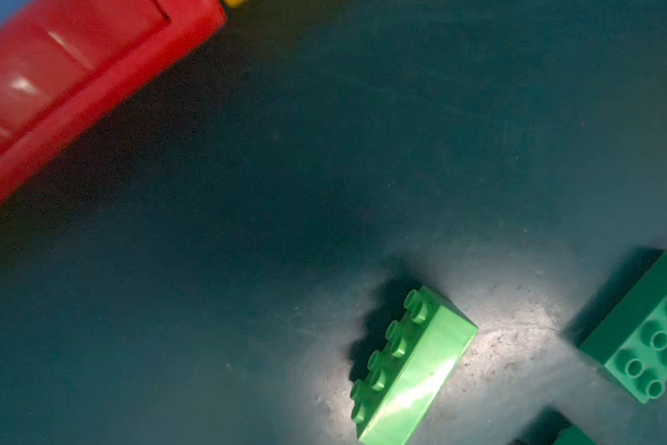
**Give me the width of the green lego at column 429, row 337, please. Use centimeters.**
3.3 cm

**Length of the green lego at column 429, row 337? Use centimeters.**
6.5 cm

**camera to the red container distance pls
Use centimeters.**
9.6 cm

